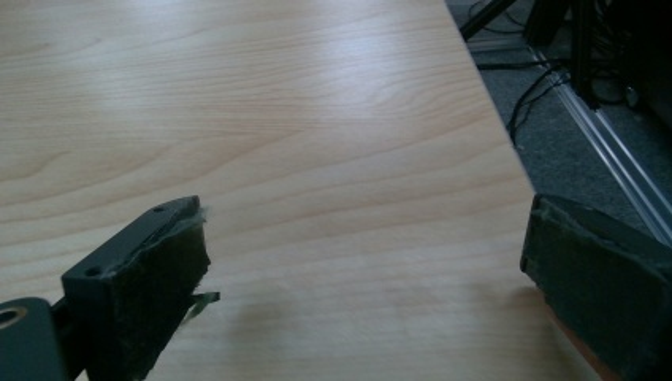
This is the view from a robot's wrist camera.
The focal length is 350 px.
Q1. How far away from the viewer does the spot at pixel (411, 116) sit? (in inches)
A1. ~6.0in.

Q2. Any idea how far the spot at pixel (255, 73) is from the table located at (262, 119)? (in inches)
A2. ~1.4in.

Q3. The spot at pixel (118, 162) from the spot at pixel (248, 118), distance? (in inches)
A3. ~2.3in.

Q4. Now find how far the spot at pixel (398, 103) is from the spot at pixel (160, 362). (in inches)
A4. ~5.3in.

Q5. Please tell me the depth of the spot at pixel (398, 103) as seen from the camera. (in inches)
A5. ~6.2in.

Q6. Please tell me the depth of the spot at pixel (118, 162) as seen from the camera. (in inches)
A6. ~5.9in.

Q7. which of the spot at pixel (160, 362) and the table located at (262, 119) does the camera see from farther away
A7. The table located at (262, 119).

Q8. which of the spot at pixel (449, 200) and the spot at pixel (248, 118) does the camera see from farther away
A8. The spot at pixel (248, 118).

